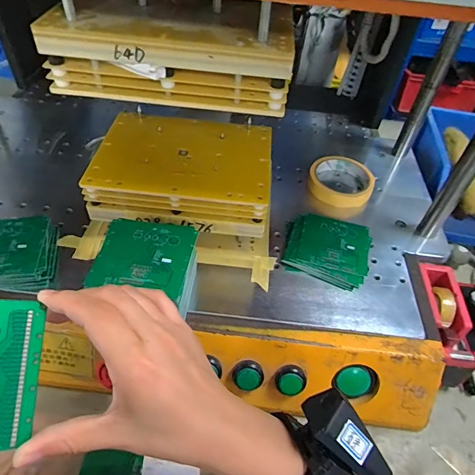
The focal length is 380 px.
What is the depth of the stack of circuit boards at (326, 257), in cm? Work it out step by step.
Opposite edges: (285, 242), (368, 261)
True span ~ 10.5 cm
Span in pixels = sqrt((368 - 285)**2 + (261 - 242)**2) = 85 px
Distance = focal length * true span / span in pixels = 380 * 10.5 / 85 = 46.9 cm
